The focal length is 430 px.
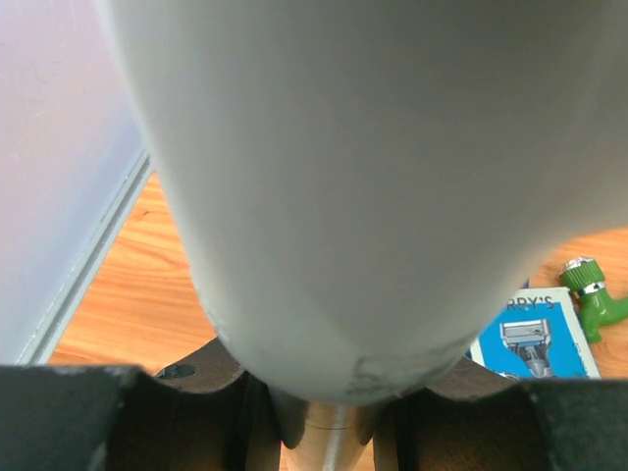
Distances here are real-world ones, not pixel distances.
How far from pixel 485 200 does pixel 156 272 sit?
0.45 m

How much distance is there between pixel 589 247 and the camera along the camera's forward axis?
466mm

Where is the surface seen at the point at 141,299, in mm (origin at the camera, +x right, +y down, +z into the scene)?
(-173, 65, 434)

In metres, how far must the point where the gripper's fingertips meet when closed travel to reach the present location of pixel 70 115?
0.43

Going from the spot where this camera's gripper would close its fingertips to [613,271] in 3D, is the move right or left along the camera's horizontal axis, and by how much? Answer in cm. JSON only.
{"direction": "right", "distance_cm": 32.6}

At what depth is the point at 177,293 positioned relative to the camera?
0.44 meters

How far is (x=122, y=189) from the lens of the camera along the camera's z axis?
556 mm

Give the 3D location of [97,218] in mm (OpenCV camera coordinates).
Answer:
(-265, -21, 531)

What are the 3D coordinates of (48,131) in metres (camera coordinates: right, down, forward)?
(-0.265, -0.104, 0.435)

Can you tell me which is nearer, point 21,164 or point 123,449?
point 123,449

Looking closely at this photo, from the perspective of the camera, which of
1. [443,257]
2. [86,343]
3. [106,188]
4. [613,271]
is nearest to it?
[443,257]

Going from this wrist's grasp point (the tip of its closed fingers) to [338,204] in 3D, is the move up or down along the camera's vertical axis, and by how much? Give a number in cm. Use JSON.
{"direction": "up", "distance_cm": 2.3}

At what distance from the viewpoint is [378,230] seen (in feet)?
0.17

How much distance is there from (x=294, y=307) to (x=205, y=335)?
14.75 inches

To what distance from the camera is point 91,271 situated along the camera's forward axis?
48.5 centimetres

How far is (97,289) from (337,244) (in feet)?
1.48

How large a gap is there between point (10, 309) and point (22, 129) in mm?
173

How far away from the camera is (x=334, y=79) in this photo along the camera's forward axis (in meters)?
0.04

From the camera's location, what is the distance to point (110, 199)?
0.55 m

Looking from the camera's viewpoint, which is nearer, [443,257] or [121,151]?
[443,257]

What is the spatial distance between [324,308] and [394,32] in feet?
0.12

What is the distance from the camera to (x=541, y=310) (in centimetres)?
38.9

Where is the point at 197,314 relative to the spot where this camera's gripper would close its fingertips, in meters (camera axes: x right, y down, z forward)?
(-0.120, 0.059, 0.274)

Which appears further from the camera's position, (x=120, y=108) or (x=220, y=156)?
(x=120, y=108)

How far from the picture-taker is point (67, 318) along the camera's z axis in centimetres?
45.2

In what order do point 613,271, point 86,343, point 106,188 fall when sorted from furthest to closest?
point 106,188
point 613,271
point 86,343

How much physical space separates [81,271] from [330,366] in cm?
50.0
